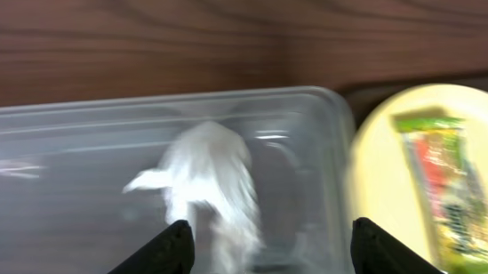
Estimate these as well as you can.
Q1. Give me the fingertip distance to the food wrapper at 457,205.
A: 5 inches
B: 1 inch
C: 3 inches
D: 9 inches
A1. D

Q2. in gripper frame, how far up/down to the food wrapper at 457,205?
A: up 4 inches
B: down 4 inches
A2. B

